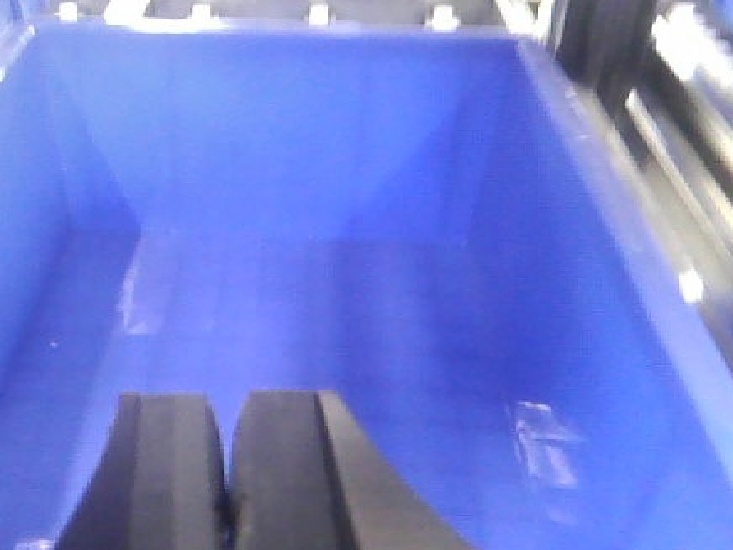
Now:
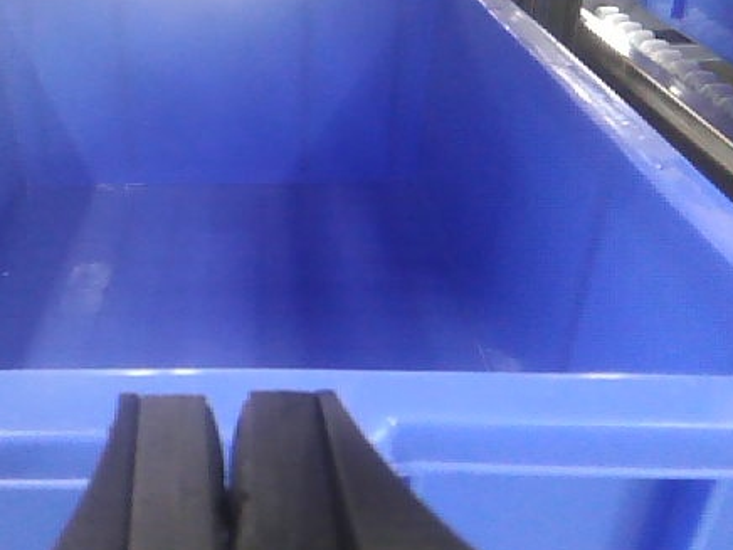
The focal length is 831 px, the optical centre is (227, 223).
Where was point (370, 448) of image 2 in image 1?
on the gripper
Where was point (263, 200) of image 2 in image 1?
[310, 263]
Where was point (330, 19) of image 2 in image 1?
[390, 86]
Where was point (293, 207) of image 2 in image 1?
[340, 274]
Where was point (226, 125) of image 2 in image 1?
[276, 182]
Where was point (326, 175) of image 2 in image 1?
[376, 234]
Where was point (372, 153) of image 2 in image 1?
[424, 216]
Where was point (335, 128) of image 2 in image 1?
[388, 191]
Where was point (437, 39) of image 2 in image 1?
[502, 117]
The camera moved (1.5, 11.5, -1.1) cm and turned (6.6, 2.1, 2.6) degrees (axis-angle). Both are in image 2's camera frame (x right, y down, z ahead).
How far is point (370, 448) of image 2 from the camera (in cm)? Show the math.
Match in image 1: it moves with the camera, so can't triangulate
Estimated depth ~ 9.6 cm
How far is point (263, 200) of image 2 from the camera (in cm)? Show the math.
Match in image 1: (310, 263)
Lens distortion: small
With the camera's turn undone = (310, 263) rotated by (-6.6, -2.1, -2.6) degrees = (284, 356)
Parallax in y = 356 - 200 = 156 px
Pixels from centre = 356 - 223 = 133 px
Depth = (focal length * move down - pixels from centre * move ahead) / parallax = (831 * 11.5 - 133 * (-1.1)) / 156 = (9556.5 - (-146.3)) / 156 = 9702.8 / 156 = 62.2 cm
